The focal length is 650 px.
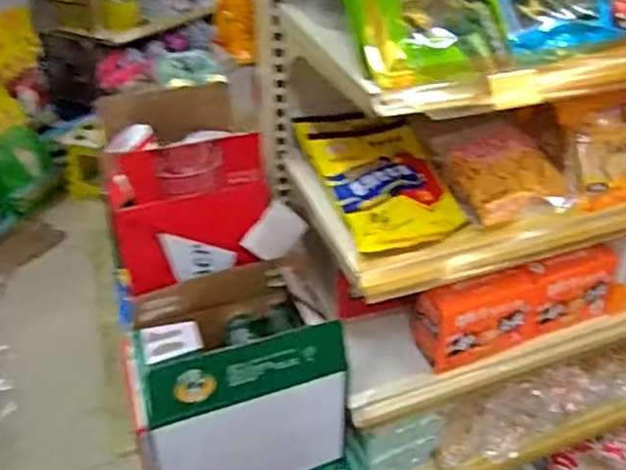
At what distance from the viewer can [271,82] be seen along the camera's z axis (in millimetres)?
999

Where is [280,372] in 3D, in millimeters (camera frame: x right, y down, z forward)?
(-39, 173, 861)

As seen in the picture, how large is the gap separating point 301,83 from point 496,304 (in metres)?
0.463

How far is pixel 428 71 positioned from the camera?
0.695 m

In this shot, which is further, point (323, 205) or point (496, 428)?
point (496, 428)

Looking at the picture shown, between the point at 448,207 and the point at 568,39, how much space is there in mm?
266

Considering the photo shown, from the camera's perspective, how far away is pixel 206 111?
111.7cm

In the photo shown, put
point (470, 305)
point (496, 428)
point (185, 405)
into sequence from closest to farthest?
point (185, 405)
point (470, 305)
point (496, 428)

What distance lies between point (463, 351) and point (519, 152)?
30.5 centimetres

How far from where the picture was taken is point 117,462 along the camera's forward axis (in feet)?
5.401

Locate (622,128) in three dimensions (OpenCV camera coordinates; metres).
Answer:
(0.446, -0.153, 0.900)

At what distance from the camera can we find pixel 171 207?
104.1 centimetres

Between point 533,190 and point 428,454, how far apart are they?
509 millimetres

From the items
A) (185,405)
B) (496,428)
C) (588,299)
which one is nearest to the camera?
(185,405)

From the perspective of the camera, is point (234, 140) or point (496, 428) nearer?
point (234, 140)

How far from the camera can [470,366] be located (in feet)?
3.314

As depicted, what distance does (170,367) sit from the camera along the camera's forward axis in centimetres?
83.4

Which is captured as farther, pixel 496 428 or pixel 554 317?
pixel 496 428

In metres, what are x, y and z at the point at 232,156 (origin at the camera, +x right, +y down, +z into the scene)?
(-0.107, -0.107, 0.885)

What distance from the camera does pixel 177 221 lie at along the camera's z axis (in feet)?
3.395

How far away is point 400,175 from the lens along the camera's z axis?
0.917 metres

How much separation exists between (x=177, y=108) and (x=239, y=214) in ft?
0.660

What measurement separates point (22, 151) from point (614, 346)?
2.058 meters
